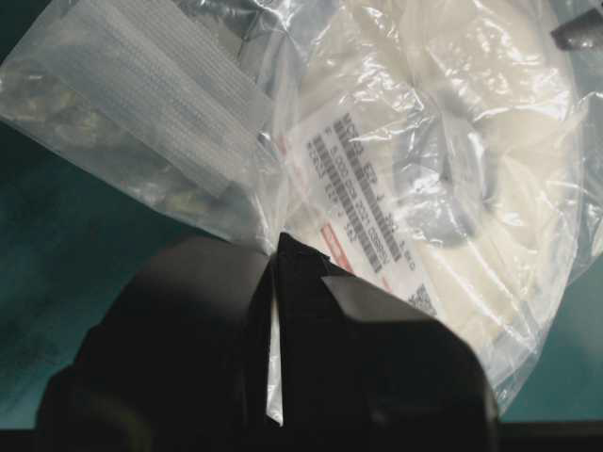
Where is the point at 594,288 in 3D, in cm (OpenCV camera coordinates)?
(13.6, 3.0, 26.7)

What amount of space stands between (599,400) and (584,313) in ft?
0.169

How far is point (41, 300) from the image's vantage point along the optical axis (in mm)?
135

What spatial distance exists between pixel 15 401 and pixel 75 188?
53 millimetres

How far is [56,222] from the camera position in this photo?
5.31 inches

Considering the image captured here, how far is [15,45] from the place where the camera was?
0.487 feet

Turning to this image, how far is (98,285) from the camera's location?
141 millimetres

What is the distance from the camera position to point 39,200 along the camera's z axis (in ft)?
0.435

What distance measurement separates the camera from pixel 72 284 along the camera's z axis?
13.8 cm

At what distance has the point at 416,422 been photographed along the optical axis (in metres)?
0.060

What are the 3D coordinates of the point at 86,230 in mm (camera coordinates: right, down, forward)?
(-47, 2, 139)

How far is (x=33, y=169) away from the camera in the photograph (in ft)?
0.483

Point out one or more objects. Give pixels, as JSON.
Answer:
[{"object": "whitish zip strip", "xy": [161, 85]}]

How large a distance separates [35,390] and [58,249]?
3.3cm
